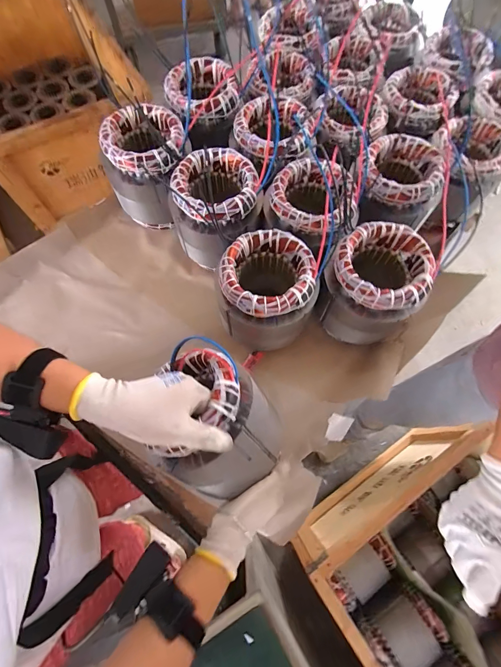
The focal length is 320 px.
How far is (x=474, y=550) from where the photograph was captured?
372mm

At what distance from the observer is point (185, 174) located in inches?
20.63

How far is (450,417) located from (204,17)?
2.533 meters

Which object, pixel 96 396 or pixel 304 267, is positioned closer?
pixel 96 396

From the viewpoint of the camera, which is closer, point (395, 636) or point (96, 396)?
point (96, 396)

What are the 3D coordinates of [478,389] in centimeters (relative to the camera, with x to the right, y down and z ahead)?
(46.4, 11.5, 65.9)

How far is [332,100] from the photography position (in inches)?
24.56

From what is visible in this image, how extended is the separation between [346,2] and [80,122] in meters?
0.880

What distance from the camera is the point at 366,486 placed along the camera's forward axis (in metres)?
1.060

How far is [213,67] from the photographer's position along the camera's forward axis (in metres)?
0.604

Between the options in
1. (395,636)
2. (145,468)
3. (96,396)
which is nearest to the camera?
(96,396)

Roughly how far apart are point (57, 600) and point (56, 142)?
1.305m

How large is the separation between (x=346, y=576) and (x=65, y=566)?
2.455 ft

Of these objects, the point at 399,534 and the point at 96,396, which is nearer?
the point at 96,396

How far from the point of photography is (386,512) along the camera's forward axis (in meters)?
0.786

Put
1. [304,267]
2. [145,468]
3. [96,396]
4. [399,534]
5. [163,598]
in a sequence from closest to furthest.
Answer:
[96,396]
[163,598]
[304,267]
[145,468]
[399,534]

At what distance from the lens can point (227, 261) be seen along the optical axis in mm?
462

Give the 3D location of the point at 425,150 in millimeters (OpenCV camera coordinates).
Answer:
(296, -310, 548)

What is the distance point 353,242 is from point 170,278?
14.07 inches

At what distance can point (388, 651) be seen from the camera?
30.90 inches

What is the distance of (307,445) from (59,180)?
139.9cm

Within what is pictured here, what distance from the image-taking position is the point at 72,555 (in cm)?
36.9

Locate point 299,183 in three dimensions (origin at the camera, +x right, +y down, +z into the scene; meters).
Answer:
(0.083, -0.254, 0.549)
